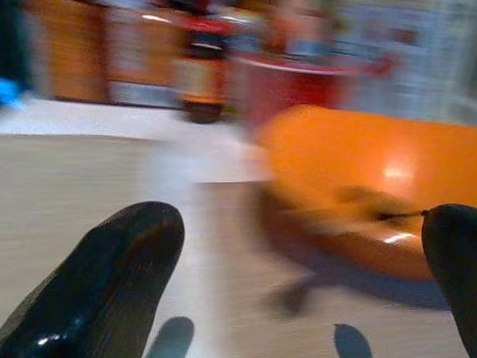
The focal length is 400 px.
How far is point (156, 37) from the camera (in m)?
0.462
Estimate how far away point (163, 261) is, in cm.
9.2
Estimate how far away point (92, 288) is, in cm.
6.2
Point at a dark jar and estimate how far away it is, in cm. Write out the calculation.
Pixel: (200, 71)
Edges: (198, 122), (205, 19)
Apparent span = √((205 − 198)² + (122 − 19)²) = 103 px
Actual span ≈ 11.5 cm
Depth = focal length × actual span / apparent span = 400 × 11.5 / 103 = 44.7 cm
